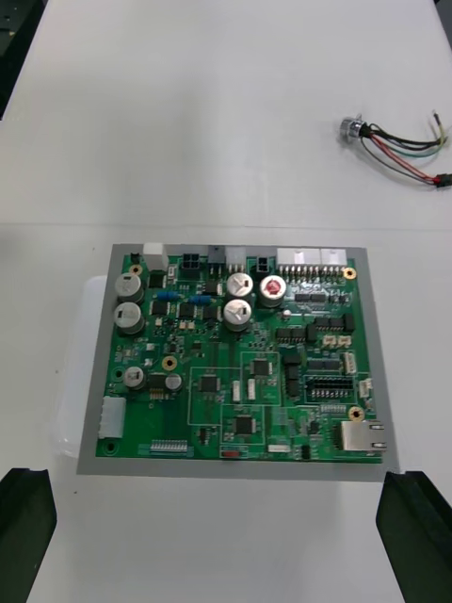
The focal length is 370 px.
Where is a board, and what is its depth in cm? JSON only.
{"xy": [294, 380], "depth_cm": 23.9}
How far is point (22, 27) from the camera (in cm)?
159.0
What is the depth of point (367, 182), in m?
0.49
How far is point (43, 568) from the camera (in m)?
0.32
